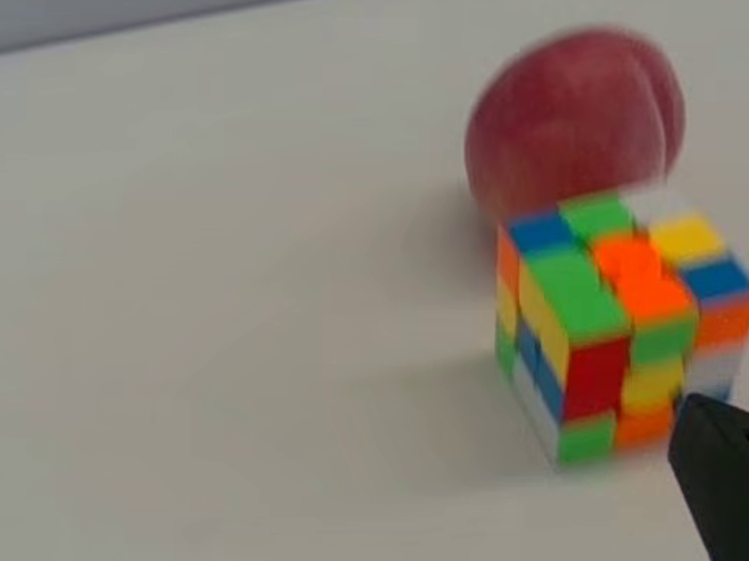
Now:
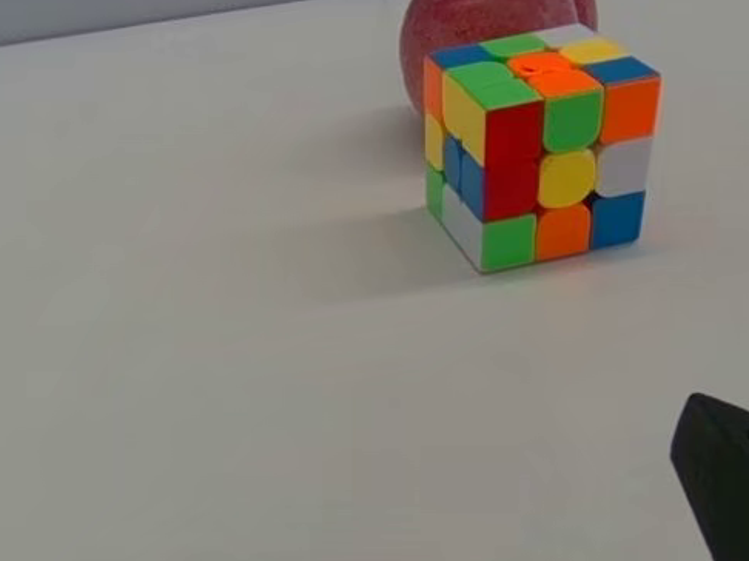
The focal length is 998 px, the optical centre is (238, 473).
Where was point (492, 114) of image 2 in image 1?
[575, 345]
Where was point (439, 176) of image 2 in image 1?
[513, 344]
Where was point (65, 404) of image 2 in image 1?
out of view
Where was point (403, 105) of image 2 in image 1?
[468, 193]
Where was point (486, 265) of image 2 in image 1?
[561, 460]
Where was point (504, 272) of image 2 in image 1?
[581, 467]
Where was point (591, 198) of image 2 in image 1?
[675, 395]
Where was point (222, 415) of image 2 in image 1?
out of view
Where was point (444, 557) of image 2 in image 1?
out of view
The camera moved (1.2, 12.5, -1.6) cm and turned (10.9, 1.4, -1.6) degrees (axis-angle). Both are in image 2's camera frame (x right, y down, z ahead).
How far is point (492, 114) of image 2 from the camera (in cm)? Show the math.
In image 1: (575, 345)
Lens distortion: small
With the camera's turn undone = (575, 345) rotated by (-10.9, -1.4, 1.6) degrees = (547, 545)
Shift in y = 545 - 114 = 431 px
Pixels from centre = 545 - 473 = 72 px
Depth = (focal length × move down - pixels from centre × move ahead) / shift = (998 × 12.5 - 72 × (-1.6)) / 431 = (12475 - (-115.2)) / 431 = 12590.2 / 431 = 29.2 cm
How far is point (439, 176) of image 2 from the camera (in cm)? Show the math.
In image 1: (513, 344)
Lens distortion: small
With the camera's turn undone = (513, 344) rotated by (-10.9, -1.4, 1.6) degrees = (486, 542)
Shift in y = 542 - 176 = 366 px
Pixels from centre = 542 - 473 = 69 px
Depth = (focal length × move down - pixels from centre × move ahead) / shift = (998 × 12.5 - 69 × (-1.6)) / 366 = (12475 - (-110.4)) / 366 = 12585.4 / 366 = 34.4 cm
